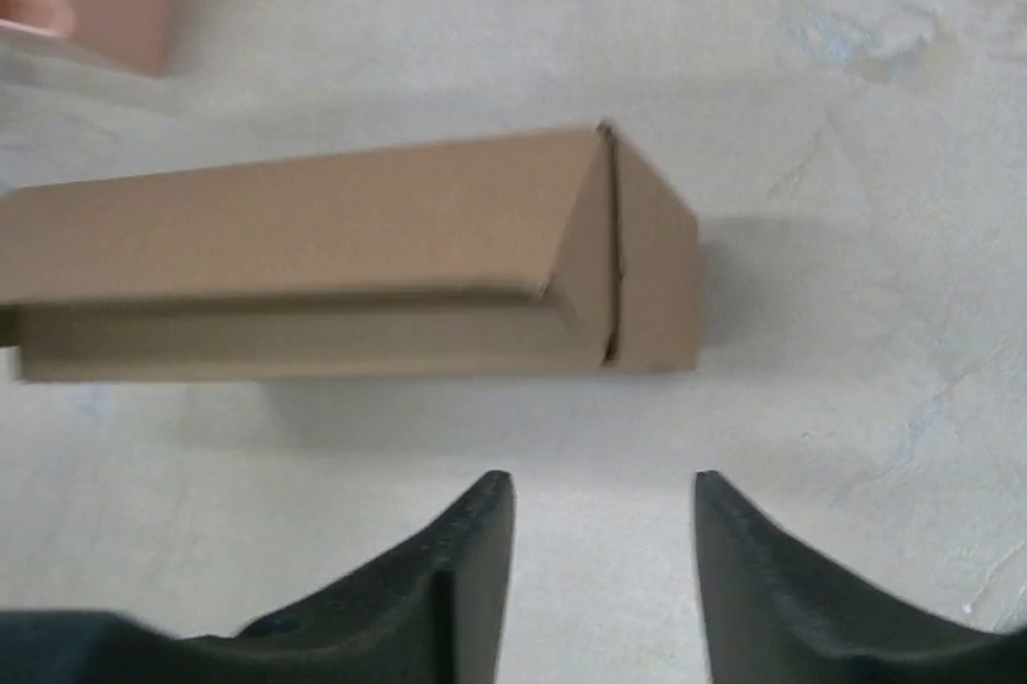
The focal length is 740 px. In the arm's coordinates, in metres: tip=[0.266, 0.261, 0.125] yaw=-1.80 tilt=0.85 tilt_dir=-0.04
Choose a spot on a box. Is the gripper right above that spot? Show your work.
Box: at (488, 255)
Spot straight below the gripper: (677, 432)
Error right in the image ≈ -0.021 m
Error up in the image ≈ 0.045 m
Image right, in the arm's axes = (cos(yaw), sin(yaw)) = (cos(-1.80), sin(-1.80)) = (-0.227, -0.974)
Image up, in the arm's axes = (-sin(yaw), cos(yaw)) = (0.974, -0.227)
Move = error right × image right + error up × image up = -0.021 × (-0.227, -0.974) + 0.045 × (0.974, -0.227) = (0.049, 0.010) m
New position = tip + move = (0.266, 0.261) + (0.049, 0.010) = (0.315, 0.271) m
Distance to move = √(0.049² + 0.010²) = 0.050 m
Lined up (within 0.02 m)? 0.050 ≥ 0.02, so no
